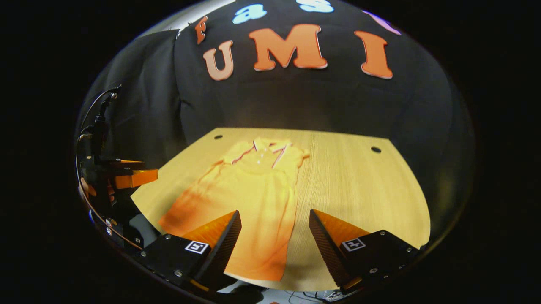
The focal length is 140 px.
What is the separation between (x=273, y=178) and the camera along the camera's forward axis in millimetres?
408

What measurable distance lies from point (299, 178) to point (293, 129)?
15.19 inches

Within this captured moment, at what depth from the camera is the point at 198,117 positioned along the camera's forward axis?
2.492ft

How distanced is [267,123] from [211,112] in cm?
37.5

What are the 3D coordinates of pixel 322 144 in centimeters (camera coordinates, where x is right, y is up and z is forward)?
(22.9, 5.4, 57.1)

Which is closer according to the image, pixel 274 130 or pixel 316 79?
pixel 316 79

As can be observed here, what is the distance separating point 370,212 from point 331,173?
0.661 feet

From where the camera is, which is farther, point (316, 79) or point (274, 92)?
point (274, 92)

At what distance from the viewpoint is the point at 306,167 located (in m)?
0.458

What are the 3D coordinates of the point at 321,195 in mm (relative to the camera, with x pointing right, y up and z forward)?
(144, -130, 353)

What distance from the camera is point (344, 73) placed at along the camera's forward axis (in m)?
0.418

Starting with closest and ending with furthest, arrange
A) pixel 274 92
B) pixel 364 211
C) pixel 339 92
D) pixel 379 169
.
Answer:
pixel 364 211, pixel 379 169, pixel 339 92, pixel 274 92

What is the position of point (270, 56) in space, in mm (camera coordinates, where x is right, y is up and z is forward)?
(-5, 535, 479)

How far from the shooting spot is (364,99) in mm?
456

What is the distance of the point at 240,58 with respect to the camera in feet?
1.725

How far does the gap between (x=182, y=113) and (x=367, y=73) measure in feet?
3.541

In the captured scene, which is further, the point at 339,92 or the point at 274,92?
the point at 274,92

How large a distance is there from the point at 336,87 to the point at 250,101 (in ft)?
1.489

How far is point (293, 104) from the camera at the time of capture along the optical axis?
24.36 inches

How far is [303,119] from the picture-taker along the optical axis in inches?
25.74

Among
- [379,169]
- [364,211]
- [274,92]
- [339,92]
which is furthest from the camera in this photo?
[274,92]

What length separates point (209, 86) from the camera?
675 millimetres

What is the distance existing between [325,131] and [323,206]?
46.7 centimetres
